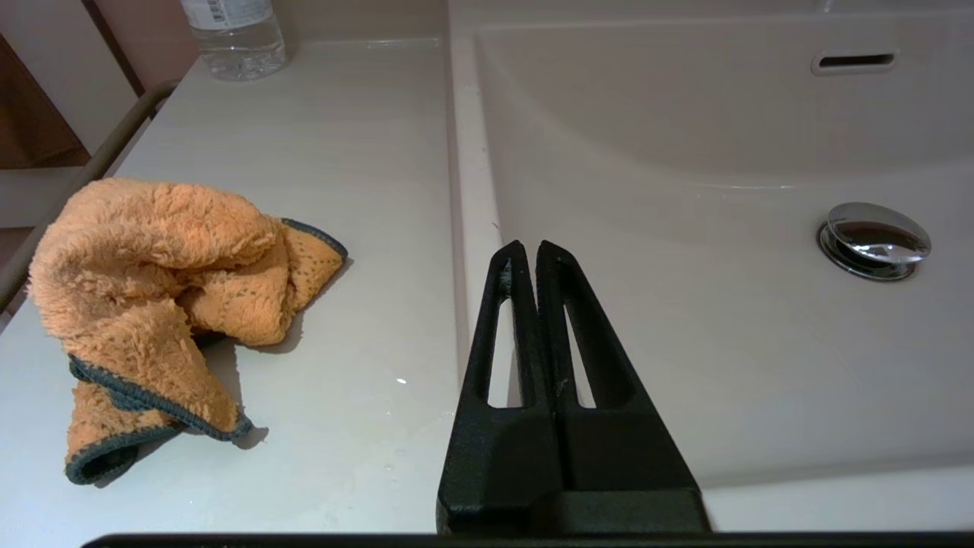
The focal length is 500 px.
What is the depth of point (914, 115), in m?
0.383
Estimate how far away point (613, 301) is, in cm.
31.1
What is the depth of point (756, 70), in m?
0.366
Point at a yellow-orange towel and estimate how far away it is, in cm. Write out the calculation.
Position in the image: (160, 304)
Opposite edges: (57, 339), (327, 283)
Apparent size = √((327 − 57)² + (339 − 283)²) = 276 px
Physical size ≈ 11.3 cm
Depth = focal length × physical size ÷ apparent size = 500 × 11.3 ÷ 276 = 20.5 cm
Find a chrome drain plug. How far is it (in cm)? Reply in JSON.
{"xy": [874, 238], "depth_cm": 35.5}
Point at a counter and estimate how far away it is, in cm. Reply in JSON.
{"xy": [358, 189], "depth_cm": 31.7}
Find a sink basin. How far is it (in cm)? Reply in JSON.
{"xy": [683, 152], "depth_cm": 39.3}
